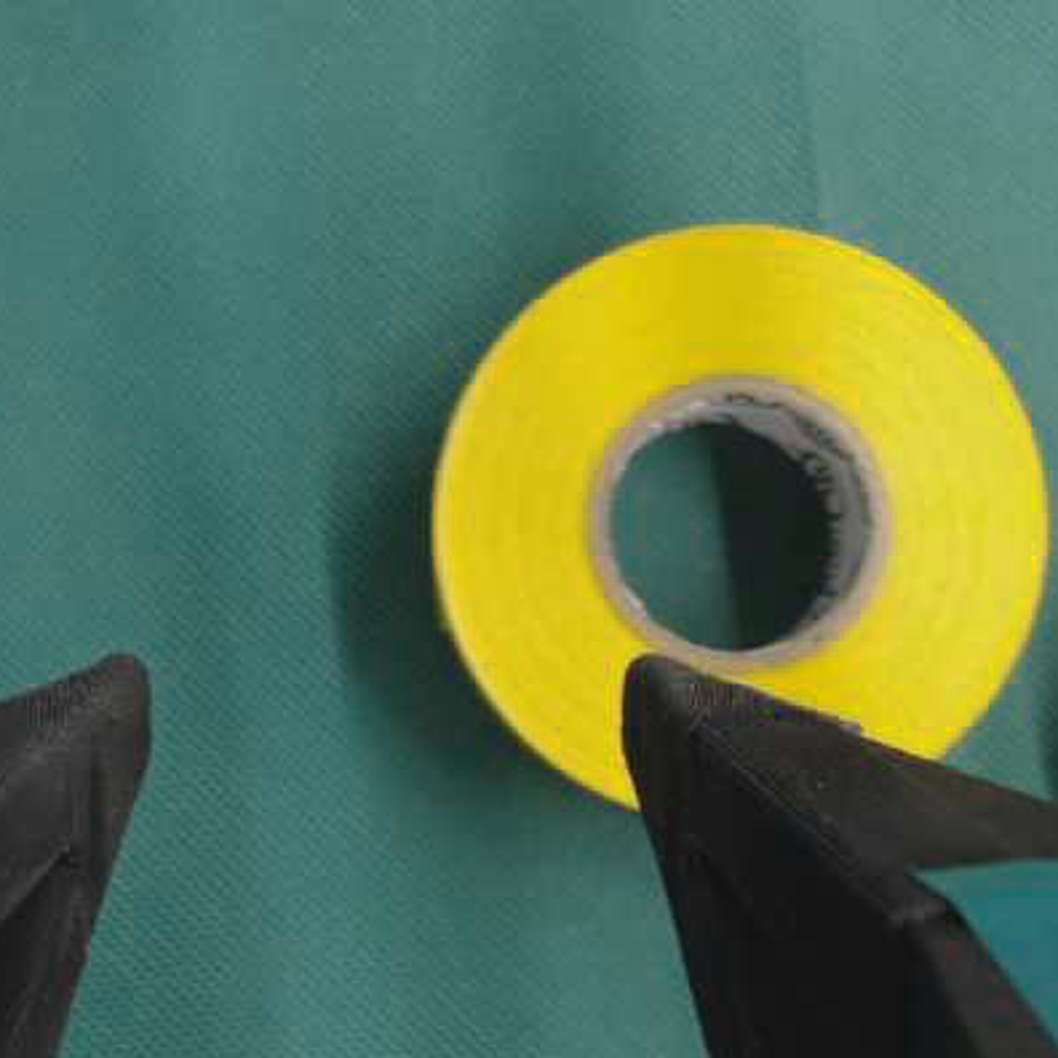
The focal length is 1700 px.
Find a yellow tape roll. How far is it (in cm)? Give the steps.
Location: (784, 332)
Opposite edges: (433, 552), (1038, 456)
Size in pixels = √((1038 - 433)² + (552 - 456)²) = 613 px
Physical size ≈ 7.4 cm
Distance from the camera = focal length · physical size / size in pixels = 1700 · 7.4 / 613 = 20.5 cm
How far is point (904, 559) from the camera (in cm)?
20.5
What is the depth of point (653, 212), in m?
0.23
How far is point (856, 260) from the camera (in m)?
0.21
